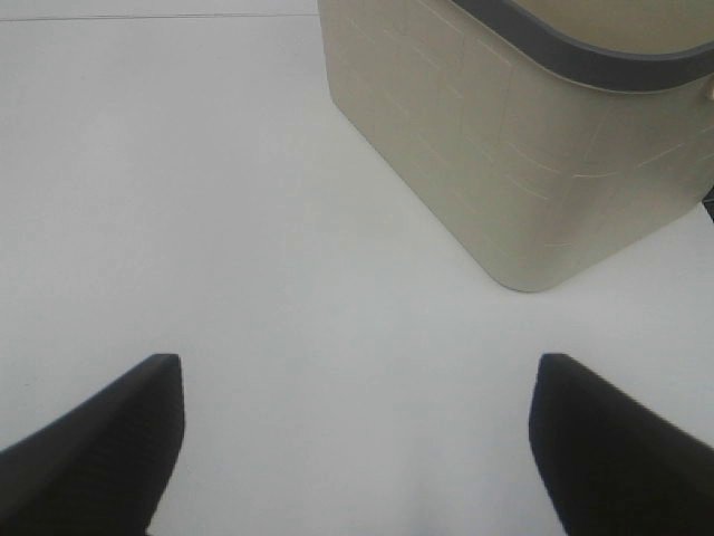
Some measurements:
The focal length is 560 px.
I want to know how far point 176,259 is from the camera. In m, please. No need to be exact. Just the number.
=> 0.45
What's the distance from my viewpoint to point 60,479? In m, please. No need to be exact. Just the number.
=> 0.07
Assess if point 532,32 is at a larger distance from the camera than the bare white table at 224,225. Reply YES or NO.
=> NO
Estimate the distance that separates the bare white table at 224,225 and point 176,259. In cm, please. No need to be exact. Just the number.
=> 5
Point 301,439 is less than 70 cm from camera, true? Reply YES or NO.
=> YES
